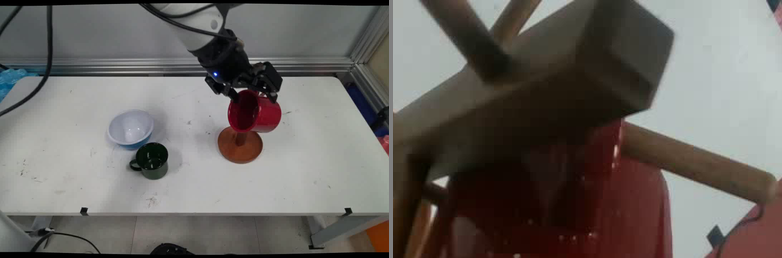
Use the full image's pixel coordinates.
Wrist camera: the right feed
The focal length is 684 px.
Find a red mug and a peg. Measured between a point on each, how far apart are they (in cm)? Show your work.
Red mug: pixel (590, 218), depth: about 20.4 cm
Peg: pixel (700, 166), depth: about 19.0 cm
Offset in the image plane: about 3.3 cm
Depth offset = 20.4 - 19.0 = 1.4 cm
Total distance = sqrt(offset in the image plane^2 + depth offset^2) = sqrt(3.3^2 + 1.4^2) = 3.6 cm
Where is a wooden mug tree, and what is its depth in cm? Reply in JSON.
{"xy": [523, 95], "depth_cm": 16.7}
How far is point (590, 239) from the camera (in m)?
0.203
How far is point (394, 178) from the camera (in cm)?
27.7
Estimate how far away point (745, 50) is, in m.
0.652
